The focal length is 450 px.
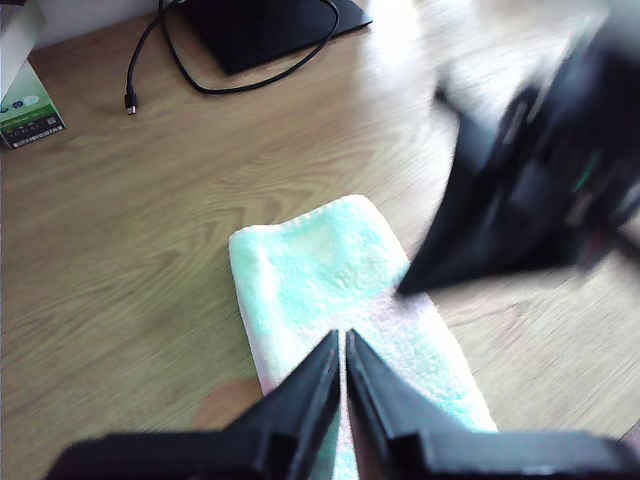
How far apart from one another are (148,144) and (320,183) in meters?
0.162

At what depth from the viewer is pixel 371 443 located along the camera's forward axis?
3.46 inches

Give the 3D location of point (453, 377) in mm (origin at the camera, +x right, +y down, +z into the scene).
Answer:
(83, 87, 298)

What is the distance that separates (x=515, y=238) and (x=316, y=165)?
0.775 feet

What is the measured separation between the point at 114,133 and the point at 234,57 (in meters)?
0.146

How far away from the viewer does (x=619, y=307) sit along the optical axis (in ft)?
1.075

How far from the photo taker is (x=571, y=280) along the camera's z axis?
0.340m

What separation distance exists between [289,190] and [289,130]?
0.238 ft

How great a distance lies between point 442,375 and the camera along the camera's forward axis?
29.9cm

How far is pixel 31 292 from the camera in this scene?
328 millimetres

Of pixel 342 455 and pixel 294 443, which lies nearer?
pixel 294 443

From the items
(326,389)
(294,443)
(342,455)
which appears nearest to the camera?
(294,443)

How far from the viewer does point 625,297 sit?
0.332 m

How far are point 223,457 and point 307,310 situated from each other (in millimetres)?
268

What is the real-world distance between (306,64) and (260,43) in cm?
5.5

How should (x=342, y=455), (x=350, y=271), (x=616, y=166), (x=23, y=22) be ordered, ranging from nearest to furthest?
1. (x=616, y=166)
2. (x=342, y=455)
3. (x=350, y=271)
4. (x=23, y=22)

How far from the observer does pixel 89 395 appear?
28.9 cm

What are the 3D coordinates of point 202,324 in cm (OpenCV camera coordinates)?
(-8.7, 5.5, 31.6)

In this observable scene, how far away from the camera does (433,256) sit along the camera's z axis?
8.46 inches

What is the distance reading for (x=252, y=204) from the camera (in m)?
0.376

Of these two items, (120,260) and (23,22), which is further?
(23,22)

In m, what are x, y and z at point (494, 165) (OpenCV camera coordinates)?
(0.075, -0.036, 0.203)

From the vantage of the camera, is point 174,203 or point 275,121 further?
point 275,121
